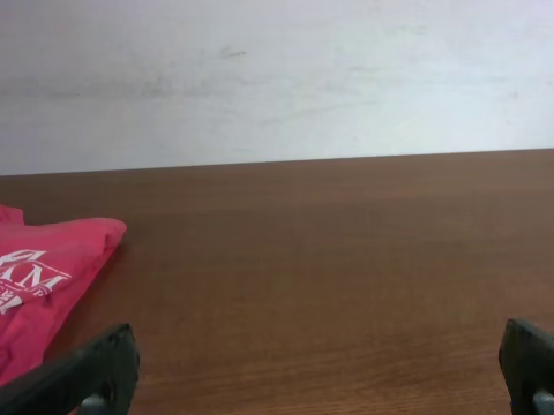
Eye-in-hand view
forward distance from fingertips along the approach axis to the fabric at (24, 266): 19 cm
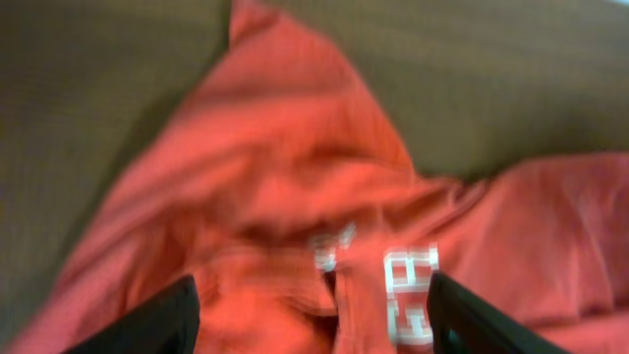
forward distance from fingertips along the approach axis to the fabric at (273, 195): 14 cm
